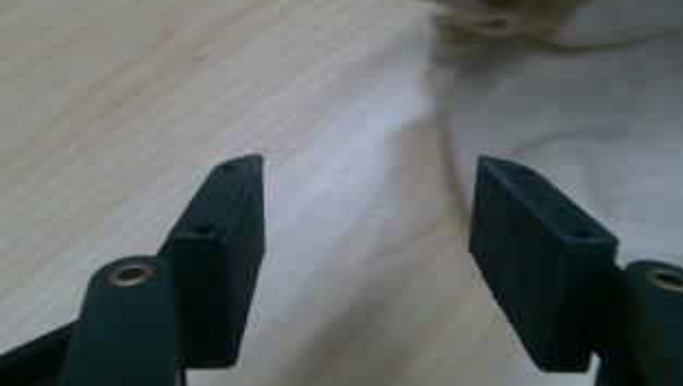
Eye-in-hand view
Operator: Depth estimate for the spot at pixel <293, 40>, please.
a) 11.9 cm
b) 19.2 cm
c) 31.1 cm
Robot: b
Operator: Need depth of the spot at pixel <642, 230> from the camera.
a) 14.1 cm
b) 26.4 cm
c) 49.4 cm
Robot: a
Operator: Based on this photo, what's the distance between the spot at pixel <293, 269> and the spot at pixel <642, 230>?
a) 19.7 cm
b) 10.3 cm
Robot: b
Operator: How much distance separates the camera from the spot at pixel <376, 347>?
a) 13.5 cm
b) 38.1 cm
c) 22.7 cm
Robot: a
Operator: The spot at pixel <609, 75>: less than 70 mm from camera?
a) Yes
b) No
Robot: b
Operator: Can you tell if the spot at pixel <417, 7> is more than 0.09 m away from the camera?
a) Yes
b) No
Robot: a
